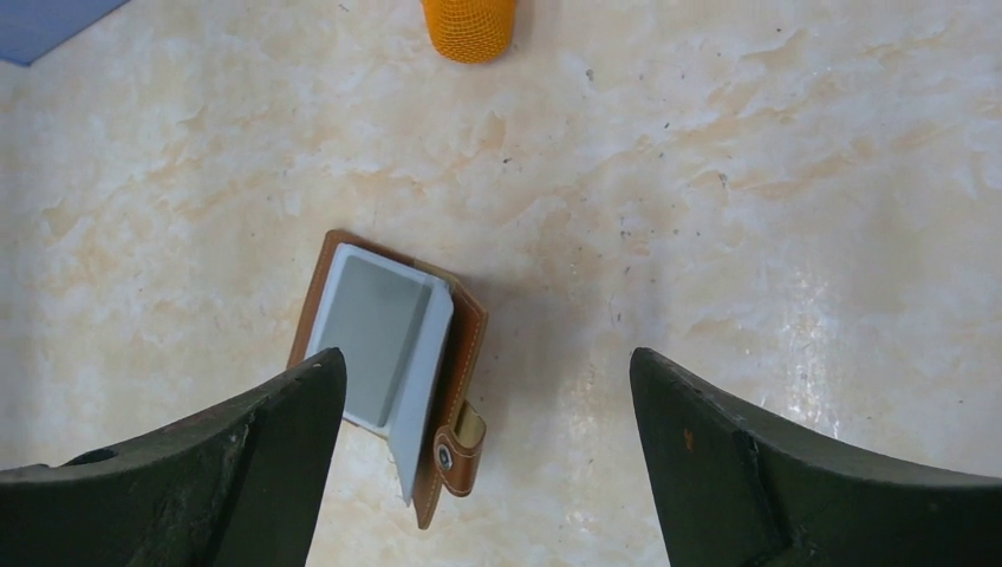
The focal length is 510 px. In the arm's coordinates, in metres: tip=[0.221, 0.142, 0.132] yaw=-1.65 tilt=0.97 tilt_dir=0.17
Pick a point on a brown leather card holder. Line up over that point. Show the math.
Brown leather card holder: pixel (466, 330)
Where the gripper would land: (571, 338)
Gap right in the image ≈ -0.035 m
Gap up in the image ≈ 0.005 m
Image right, in the arm's axes = (cos(yaw), sin(yaw)) = (cos(-1.65), sin(-1.65)) = (-0.079, -0.997)
Image up, in the arm's axes = (-sin(yaw), cos(yaw)) = (0.997, -0.079)
Move = gap right × image right + gap up × image up = -0.035 × (-0.079, -0.997) + 0.005 × (0.997, -0.079) = (0.008, 0.035) m
Target = tip + move = (0.221, 0.142) + (0.008, 0.035) = (0.229, 0.177) m
Length of the move = √(0.008² + 0.035²) = 0.036 m
Lined up already (within 0.02 m)? 0.036 ≥ 0.02, so no
